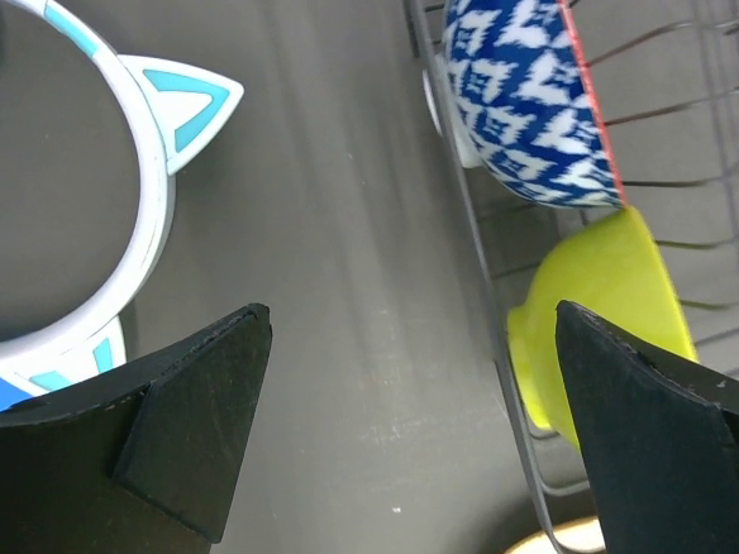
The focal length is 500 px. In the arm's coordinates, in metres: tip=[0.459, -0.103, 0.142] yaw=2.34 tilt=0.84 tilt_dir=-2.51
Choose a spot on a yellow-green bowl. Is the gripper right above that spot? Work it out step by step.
Yellow-green bowl: pixel (608, 268)
Where the gripper would land: (380, 277)
Offset right in the picture ≈ 0.072 m
Offset up in the picture ≈ 0.011 m
Picture right, in the arm's axes = (cos(yaw), sin(yaw)) = (cos(2.34), sin(2.34)) = (-0.696, 0.718)
Picture up, in the arm's axes = (-sin(yaw), cos(yaw)) = (-0.718, -0.696)
Move = offset right × picture right + offset up × picture up = 0.072 × (-0.696, 0.718) + 0.011 × (-0.718, -0.696) = (-0.058, 0.044) m
New position = tip + move = (0.459, -0.103) + (-0.058, 0.044) = (0.401, -0.059) m
Length of the move = √((-0.058)² + 0.044²) = 0.073 m
Lined up (within 0.02 m)? 0.073 ≥ 0.02, so no
